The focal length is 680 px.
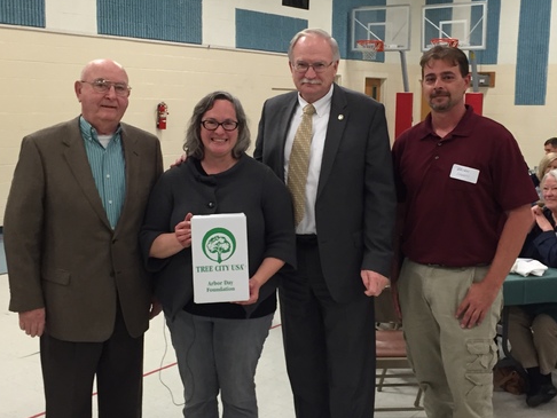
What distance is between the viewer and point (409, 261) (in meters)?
2.49

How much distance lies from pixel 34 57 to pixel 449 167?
677 cm

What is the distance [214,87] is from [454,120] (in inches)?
325

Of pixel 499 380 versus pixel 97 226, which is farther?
pixel 499 380

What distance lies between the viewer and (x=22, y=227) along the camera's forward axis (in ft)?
7.15

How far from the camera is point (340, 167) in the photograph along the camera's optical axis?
92.3 inches

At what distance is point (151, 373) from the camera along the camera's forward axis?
3870 millimetres

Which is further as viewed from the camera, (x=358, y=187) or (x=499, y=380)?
(x=499, y=380)

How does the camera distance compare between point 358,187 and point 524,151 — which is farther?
point 524,151

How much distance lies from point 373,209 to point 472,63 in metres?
10.7

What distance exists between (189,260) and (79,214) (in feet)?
1.26

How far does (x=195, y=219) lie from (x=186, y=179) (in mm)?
201

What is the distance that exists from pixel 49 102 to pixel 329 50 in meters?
6.56

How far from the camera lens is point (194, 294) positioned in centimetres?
220

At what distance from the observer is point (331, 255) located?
2.34 metres

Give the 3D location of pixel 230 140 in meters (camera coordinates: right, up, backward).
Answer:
(-0.16, 0.23, -2.25)

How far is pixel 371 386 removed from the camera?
251 centimetres

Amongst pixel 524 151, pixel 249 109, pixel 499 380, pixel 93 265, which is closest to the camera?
pixel 93 265

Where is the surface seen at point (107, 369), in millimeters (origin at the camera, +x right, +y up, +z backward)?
(-599, -561, -2399)

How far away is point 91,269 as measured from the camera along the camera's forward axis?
2237mm

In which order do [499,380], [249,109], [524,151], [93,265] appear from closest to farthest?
[93,265], [499,380], [249,109], [524,151]

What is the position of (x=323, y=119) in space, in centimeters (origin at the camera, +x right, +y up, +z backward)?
(16, 32, -243)

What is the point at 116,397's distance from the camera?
2.43m
